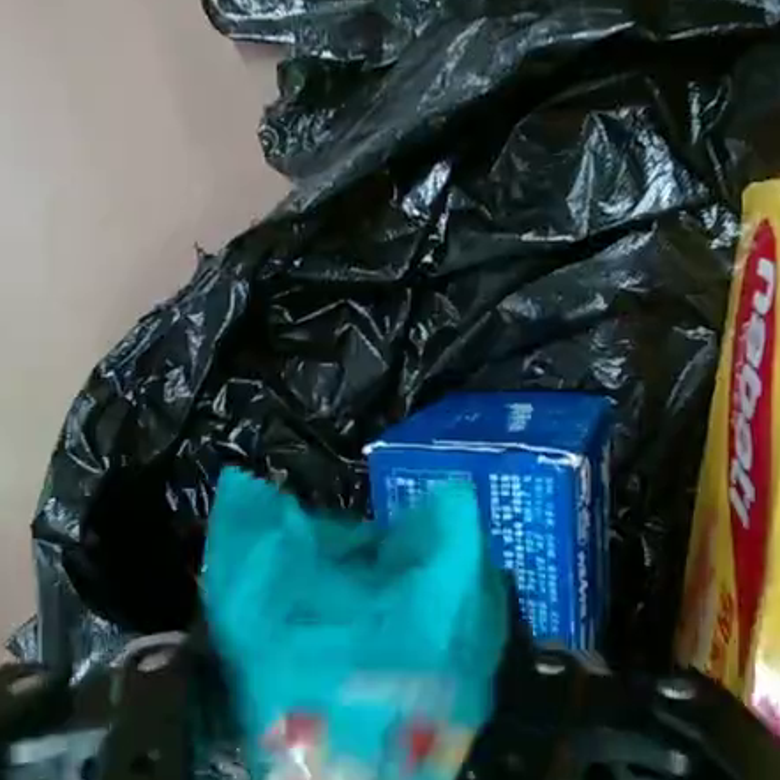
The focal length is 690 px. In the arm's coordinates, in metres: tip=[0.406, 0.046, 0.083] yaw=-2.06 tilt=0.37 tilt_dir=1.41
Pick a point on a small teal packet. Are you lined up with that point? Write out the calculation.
Small teal packet: at (345, 625)
Where the gripper would land: (372, 598)
Offset right in the picture ≈ 0.011 m, after correcting for the viewing angle (in raw pixels, the point is left of the landing spot)
Offset up in the picture ≈ 0.018 m, after correcting for the viewing angle (in raw pixels, the point is below the landing spot)
Picture right, in the arm's axes = (cos(yaw), sin(yaw)) = (cos(-2.06), sin(-2.06)) = (-0.470, -0.883)
Picture up, in the arm's axes = (-sin(yaw), cos(yaw)) = (0.883, -0.470)
Move = offset right × picture right + offset up × picture up = 0.011 × (-0.470, -0.883) + 0.018 × (0.883, -0.470) = (0.011, -0.018) m
Target = tip + move = (0.406, 0.046) + (0.011, -0.018) = (0.417, 0.028) m
Distance to move = √(0.011² + (-0.018)²) = 0.021 m
Lined up (within 0.02 m)? 0.021 ≥ 0.02, so no
